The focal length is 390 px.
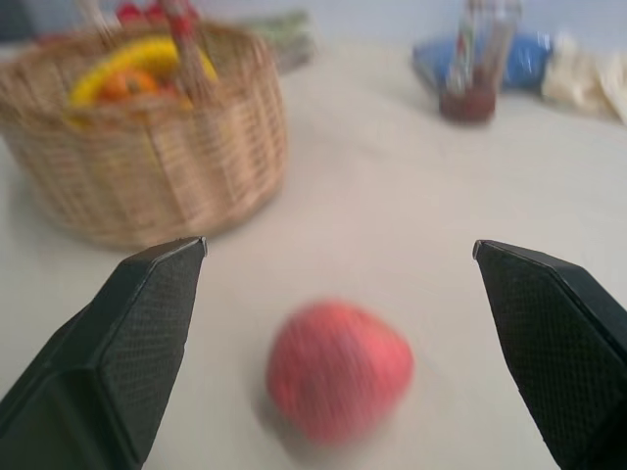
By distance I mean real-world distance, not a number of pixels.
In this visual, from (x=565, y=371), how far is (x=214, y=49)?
1.227ft

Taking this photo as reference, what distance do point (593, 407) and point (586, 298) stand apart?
0.68 inches

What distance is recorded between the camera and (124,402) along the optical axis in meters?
0.06

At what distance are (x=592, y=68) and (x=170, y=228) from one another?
51.0cm

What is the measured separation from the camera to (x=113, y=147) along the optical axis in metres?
0.22

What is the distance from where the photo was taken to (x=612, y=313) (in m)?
0.06

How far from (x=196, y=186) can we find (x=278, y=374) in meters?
0.14

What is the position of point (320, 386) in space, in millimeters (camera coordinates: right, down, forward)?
(5, 63, 159)

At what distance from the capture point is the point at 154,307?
7.0 cm

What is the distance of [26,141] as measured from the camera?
235 millimetres

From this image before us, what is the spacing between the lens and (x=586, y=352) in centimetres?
6.1

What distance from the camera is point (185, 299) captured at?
0.09 metres

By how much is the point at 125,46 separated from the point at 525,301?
388mm

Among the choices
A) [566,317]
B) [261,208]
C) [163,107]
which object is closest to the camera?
[566,317]

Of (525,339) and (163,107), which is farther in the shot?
(163,107)

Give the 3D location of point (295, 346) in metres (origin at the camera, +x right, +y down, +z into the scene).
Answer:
(-0.006, 0.049, 0.169)

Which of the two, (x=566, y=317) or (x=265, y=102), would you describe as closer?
(x=566, y=317)

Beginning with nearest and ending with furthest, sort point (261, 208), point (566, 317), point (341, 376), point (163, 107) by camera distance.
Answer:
point (566, 317)
point (341, 376)
point (163, 107)
point (261, 208)

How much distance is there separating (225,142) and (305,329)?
0.14m

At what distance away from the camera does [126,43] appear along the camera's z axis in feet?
1.14

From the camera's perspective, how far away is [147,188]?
241 millimetres

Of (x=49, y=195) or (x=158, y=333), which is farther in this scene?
(x=49, y=195)

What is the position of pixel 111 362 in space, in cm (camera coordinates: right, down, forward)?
(-2.9, 1.9, 5.7)
